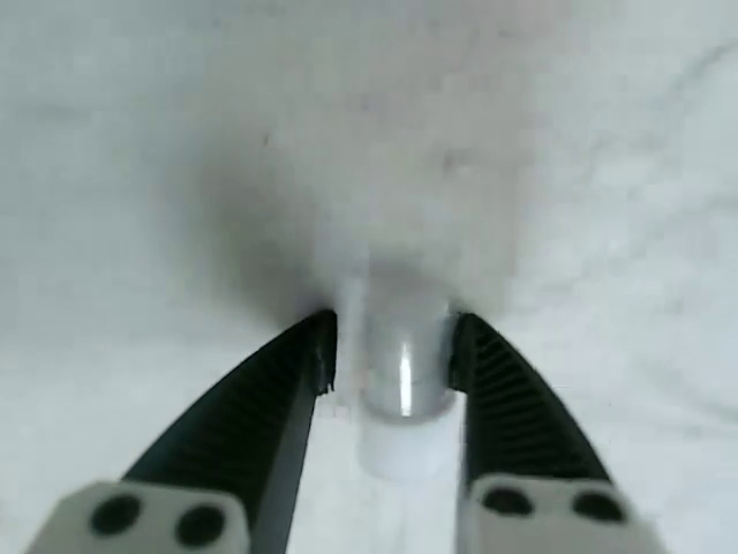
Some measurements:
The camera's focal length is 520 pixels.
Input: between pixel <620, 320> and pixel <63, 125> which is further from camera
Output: Pixel <620, 320>.
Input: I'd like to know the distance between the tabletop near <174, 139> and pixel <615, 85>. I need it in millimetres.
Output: 109 mm.
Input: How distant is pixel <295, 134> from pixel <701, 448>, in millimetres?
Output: 178 mm.
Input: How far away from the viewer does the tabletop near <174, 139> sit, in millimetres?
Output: 126 mm.
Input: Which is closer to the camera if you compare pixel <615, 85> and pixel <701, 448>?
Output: Pixel <615, 85>.
